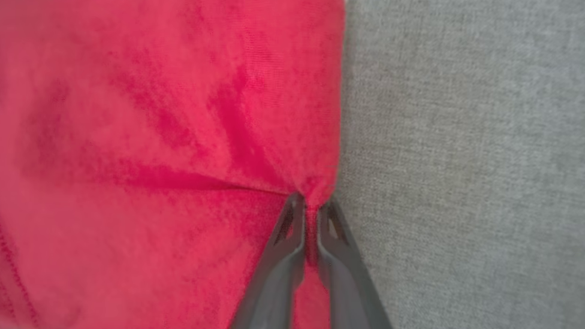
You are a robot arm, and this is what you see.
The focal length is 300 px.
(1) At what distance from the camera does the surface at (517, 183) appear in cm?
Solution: 8.2 cm
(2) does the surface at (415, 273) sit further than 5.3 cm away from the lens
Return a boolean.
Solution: True
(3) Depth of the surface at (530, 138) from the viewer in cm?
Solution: 8.0 cm
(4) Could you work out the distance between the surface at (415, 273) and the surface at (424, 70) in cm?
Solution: 6.7 cm
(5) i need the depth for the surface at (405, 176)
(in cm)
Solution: 9.4 cm
